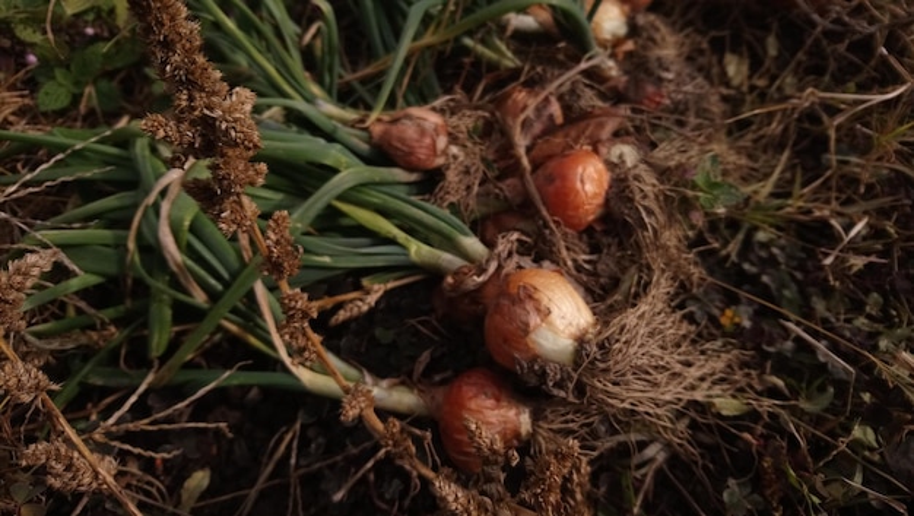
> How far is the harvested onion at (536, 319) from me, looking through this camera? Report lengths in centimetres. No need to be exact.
62 cm
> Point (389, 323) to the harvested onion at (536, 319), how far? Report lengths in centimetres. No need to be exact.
12 cm
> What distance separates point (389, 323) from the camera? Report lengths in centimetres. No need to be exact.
69 cm
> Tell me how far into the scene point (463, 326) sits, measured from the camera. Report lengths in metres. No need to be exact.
0.68 m
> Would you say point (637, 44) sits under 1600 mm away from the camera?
Yes
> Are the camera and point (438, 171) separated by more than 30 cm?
Yes
